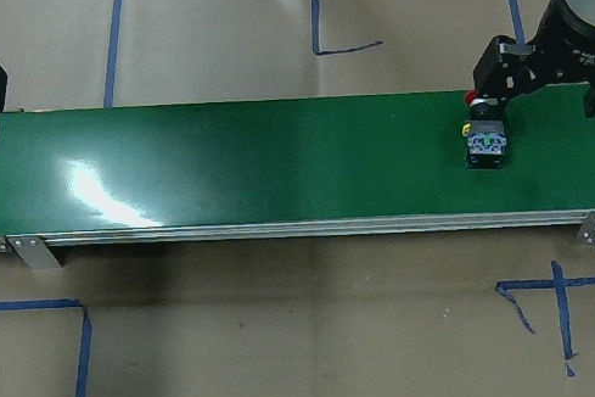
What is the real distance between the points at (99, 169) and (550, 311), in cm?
48.5
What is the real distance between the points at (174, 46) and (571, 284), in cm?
54.7
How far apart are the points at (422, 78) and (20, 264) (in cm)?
50.1
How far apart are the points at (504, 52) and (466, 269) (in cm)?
24.7
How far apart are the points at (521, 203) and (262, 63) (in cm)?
36.7
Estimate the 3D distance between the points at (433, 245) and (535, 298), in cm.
11.9
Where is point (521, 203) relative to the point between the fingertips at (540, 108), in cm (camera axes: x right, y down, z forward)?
-1.4, 8.9, 2.0
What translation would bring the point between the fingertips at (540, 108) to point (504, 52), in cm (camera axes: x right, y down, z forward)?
-5.9, -2.3, -10.2
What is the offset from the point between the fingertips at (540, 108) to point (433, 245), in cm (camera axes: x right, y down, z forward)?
-8.9, 12.4, 8.7
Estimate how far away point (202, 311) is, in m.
0.881
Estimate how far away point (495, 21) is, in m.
1.021
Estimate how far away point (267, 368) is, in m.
0.854
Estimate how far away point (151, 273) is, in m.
0.905
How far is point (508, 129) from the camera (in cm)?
86.1
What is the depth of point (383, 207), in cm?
84.1
